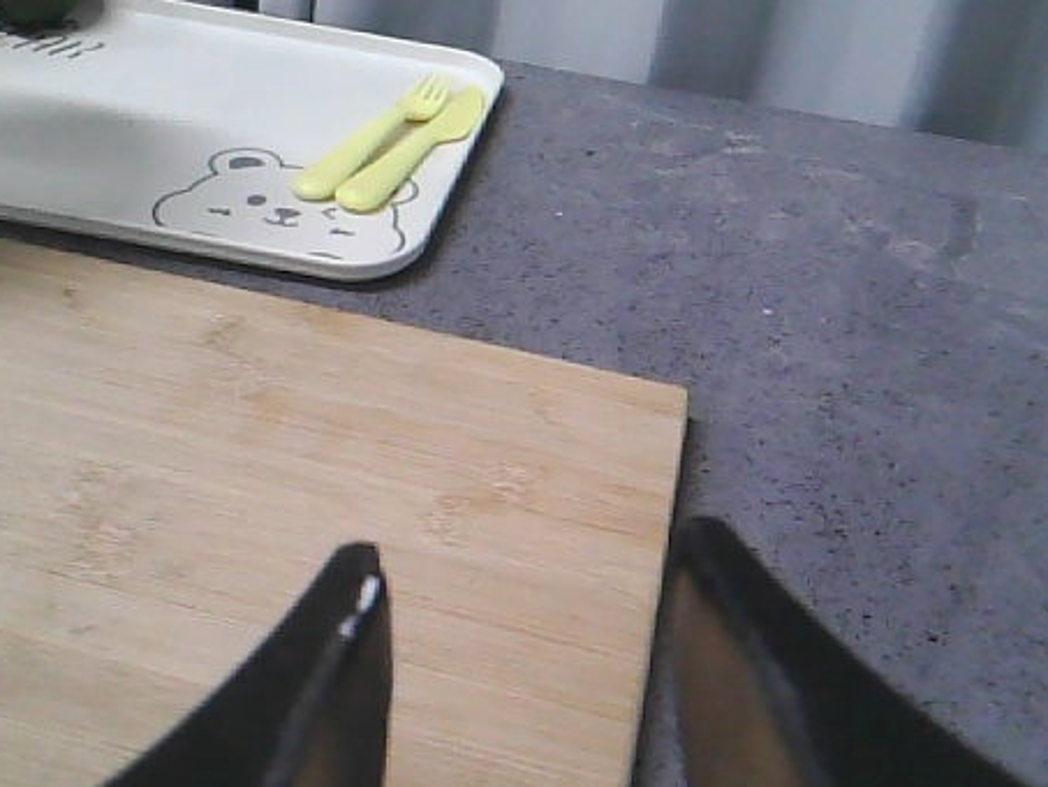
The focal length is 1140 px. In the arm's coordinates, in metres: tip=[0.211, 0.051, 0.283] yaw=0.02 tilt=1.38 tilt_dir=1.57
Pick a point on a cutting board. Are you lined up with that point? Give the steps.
Cutting board: at (204, 517)
Going straight down, the gripper lands: below the image
Error right in the image ≈ -0.086 m
Error up in the image ≈ 0.177 m
Image right, in the arm's axes = (cos(yaw), sin(yaw)) = (cos(0.02), sin(0.02)) = (1.000, 0.020)
Image up, in the arm's axes = (-sin(yaw), cos(yaw)) = (-0.020, 1.000)
Move = error right * image right + error up * image up = -0.086 * (1.000, 0.020) + 0.177 * (-0.020, 1.000) = (-0.090, 0.175) m
Target = tip + move = (0.211, 0.051) + (-0.090, 0.175) = (0.121, 0.226) m
Length of the move = sqrt((-0.090)^2 + 0.175^2) = 0.197 m
Lined up (within 0.02 m)? 0.197 >= 0.02, so no
